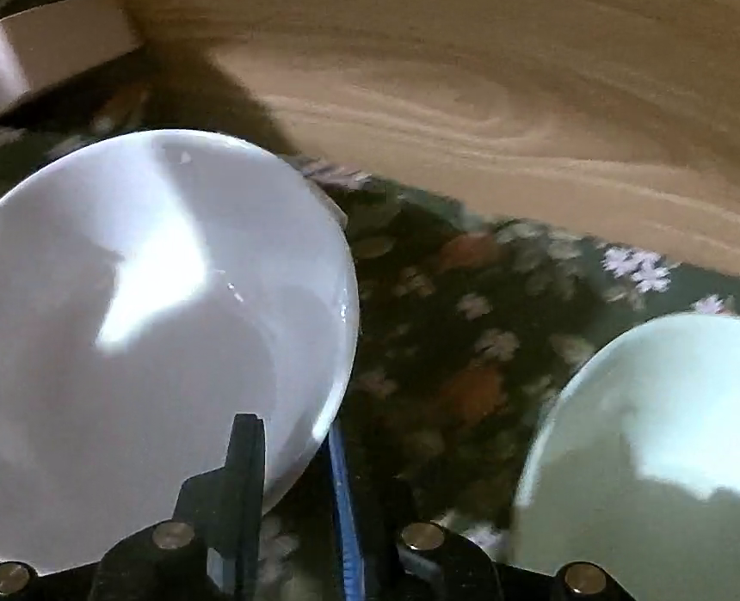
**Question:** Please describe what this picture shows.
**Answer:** A white bowl and a pale green bowl rest on a dark floral surface beside a wooden panel, with black gripper parts at the bottom of the view.

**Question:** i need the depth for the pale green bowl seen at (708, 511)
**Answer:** Its depth is about 15.4 cm.

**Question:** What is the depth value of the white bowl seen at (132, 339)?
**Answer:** The camera is 16.8 cm from the white bowl seen at (132, 339).

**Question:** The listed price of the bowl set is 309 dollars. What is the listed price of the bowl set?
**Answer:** 309 dollars

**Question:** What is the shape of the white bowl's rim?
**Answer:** Round

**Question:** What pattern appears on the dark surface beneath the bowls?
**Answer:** It has a floral pattern.

